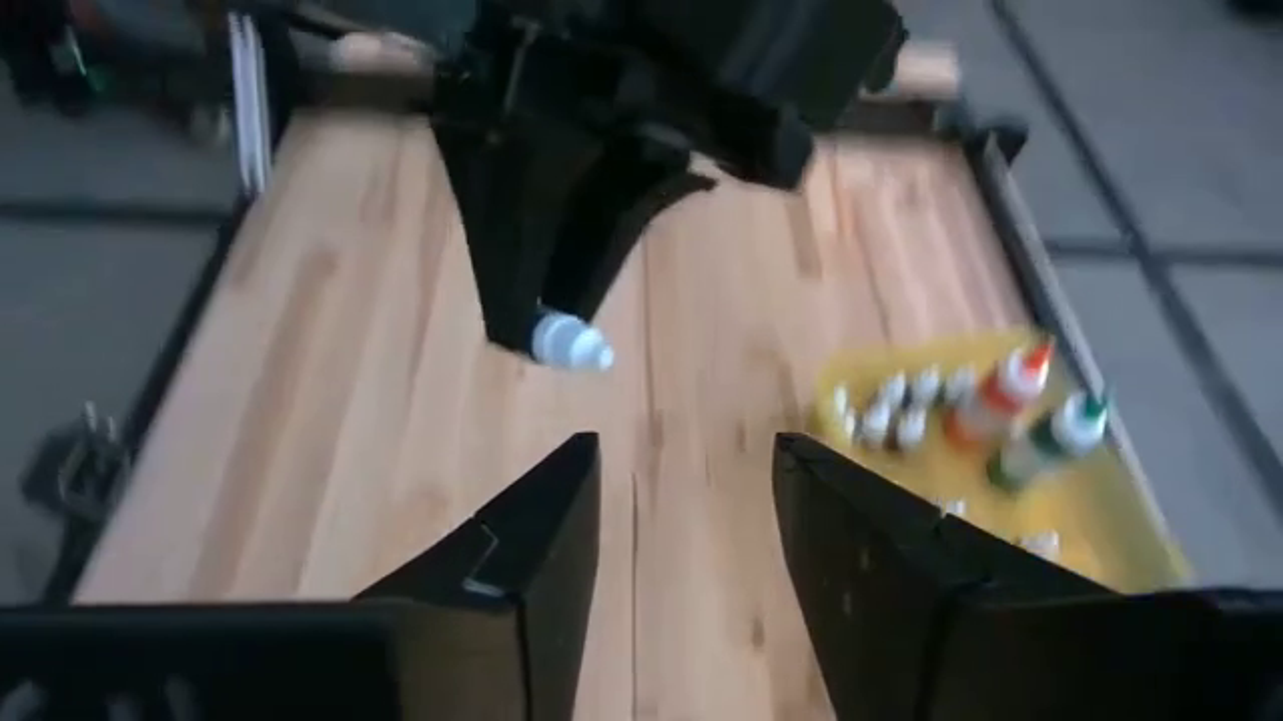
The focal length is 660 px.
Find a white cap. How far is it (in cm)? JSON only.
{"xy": [568, 343], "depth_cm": 20.5}
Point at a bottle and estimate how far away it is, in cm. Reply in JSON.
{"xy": [1067, 431], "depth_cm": 42.7}
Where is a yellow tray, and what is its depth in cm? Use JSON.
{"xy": [1085, 503], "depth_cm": 49.1}
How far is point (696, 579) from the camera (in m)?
0.449
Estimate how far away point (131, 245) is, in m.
1.653
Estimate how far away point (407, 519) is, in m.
0.461
